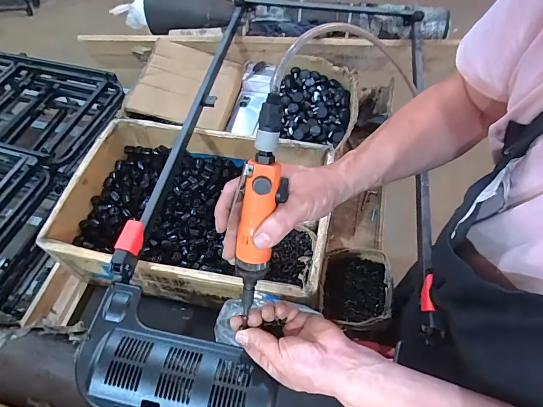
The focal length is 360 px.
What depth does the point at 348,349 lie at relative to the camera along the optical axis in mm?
418

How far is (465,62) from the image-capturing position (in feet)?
1.323

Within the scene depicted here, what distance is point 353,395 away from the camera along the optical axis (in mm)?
393

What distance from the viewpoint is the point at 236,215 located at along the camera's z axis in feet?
1.391

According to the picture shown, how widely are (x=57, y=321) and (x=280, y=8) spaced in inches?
38.80

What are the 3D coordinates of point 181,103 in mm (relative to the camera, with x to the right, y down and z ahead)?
(-237, -263, 941)

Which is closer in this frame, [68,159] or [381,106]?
[381,106]

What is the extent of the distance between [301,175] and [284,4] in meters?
0.799

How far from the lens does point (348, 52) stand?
1.002 meters

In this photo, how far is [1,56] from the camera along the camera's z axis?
5.951ft

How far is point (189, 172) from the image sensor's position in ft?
2.812

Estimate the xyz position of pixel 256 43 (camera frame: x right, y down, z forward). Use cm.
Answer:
(-4.3, -44.4, 100.3)

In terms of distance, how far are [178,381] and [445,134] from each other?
1.510 ft

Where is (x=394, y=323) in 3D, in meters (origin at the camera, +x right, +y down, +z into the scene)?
(0.239, 0.233, 0.715)

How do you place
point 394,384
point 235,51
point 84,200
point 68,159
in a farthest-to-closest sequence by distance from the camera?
point 68,159
point 235,51
point 84,200
point 394,384

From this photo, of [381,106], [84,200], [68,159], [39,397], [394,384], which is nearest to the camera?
[394,384]

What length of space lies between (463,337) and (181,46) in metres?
0.976

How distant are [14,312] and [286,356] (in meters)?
1.289

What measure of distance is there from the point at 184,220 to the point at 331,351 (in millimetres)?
494

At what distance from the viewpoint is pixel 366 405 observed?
0.387m

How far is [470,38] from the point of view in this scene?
401 mm

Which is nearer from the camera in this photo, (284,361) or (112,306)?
(284,361)

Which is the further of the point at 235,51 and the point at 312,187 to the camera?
the point at 235,51
